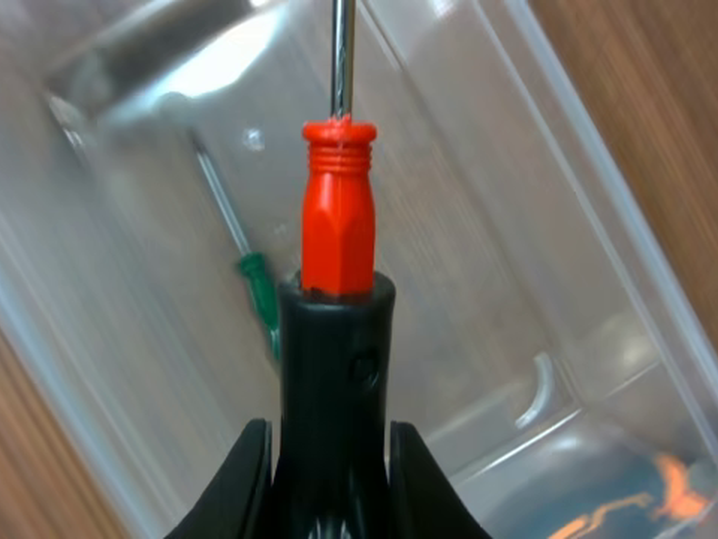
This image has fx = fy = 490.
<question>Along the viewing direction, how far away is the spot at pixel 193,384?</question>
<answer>Around 24.4 cm</answer>
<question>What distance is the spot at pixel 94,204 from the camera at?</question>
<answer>Around 23.6 cm</answer>
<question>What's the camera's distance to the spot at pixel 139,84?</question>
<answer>Around 23.4 cm</answer>
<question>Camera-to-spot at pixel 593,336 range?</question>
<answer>Around 25.7 cm</answer>
